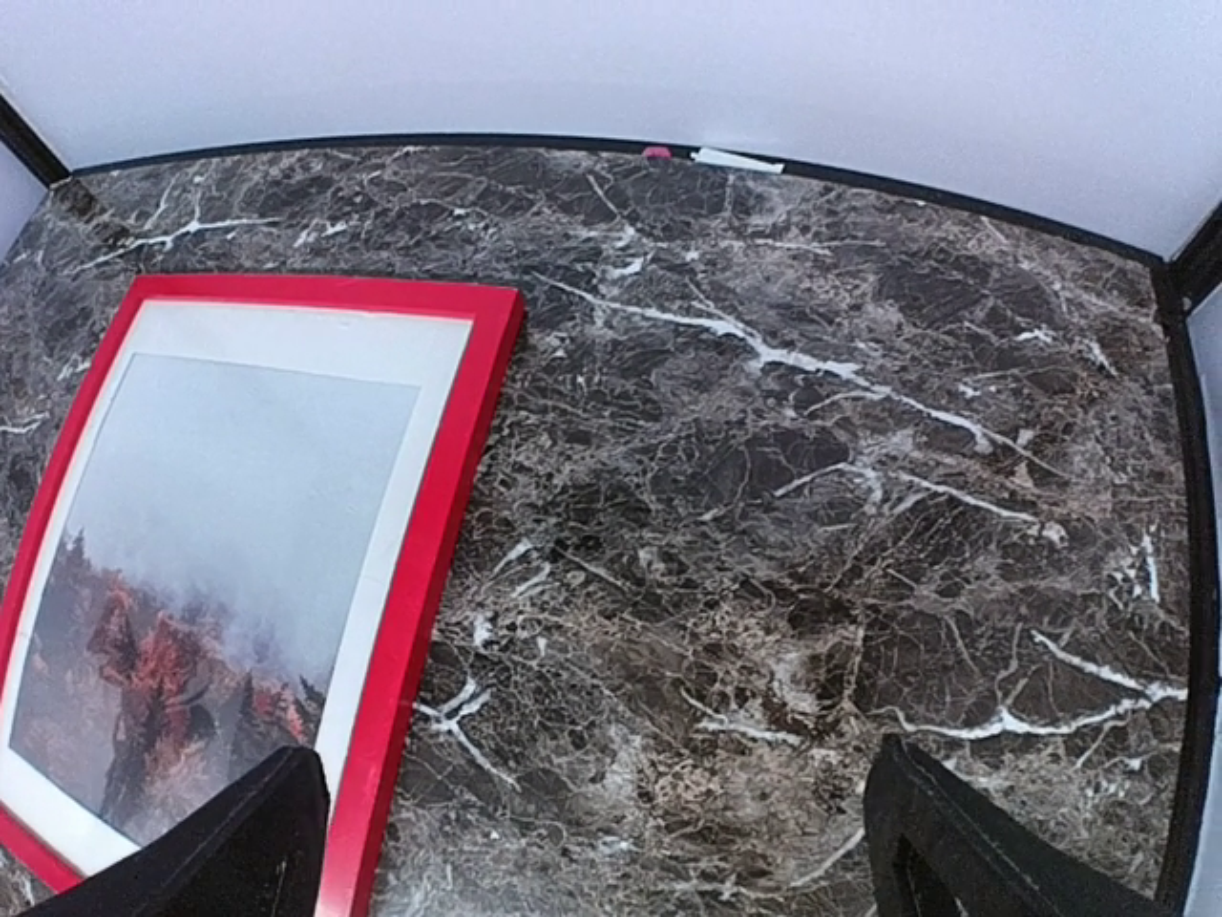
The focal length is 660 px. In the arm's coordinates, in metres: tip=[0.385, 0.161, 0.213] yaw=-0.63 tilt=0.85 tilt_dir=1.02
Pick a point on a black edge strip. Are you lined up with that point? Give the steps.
Black edge strip: at (825, 172)
Spot straight below the gripper: (641, 747)
Error right in the picture ≈ 0.139 m
Error up in the picture ≈ 0.342 m
Picture right, in the arm's axes = (cos(yaw), sin(yaw)) = (cos(-0.63), sin(-0.63)) = (0.808, -0.589)
Picture up, in the arm's axes = (-sin(yaw), cos(yaw)) = (0.589, 0.808)
Move = error right * picture right + error up * picture up = 0.139 * (0.808, -0.589) + 0.342 * (0.589, 0.808) = (0.314, 0.194) m
New position = tip + move = (0.385, 0.161) + (0.314, 0.194) = (0.699, 0.355) m
Distance to move = sqrt(0.314^2 + 0.194^2) = 0.369 m
Lined up (within 0.02 m)? 0.369 >= 0.02, so no
